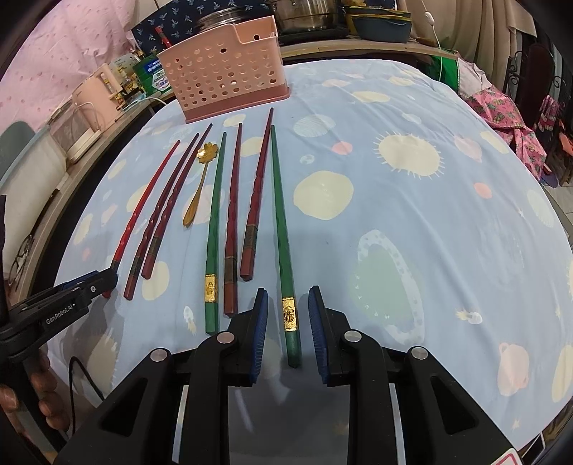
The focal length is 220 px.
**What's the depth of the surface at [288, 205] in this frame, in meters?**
The surface at [288, 205] has a depth from the camera of 0.165 meters.

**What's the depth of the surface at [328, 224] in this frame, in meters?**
The surface at [328, 224] has a depth from the camera of 0.149 meters.

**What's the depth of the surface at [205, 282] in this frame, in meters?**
The surface at [205, 282] has a depth from the camera of 0.140 meters.

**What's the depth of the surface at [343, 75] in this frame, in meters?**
The surface at [343, 75] has a depth from the camera of 0.318 meters.

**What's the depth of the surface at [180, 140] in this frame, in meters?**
The surface at [180, 140] has a depth from the camera of 0.284 meters.

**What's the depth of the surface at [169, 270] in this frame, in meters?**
The surface at [169, 270] has a depth from the camera of 0.157 meters.

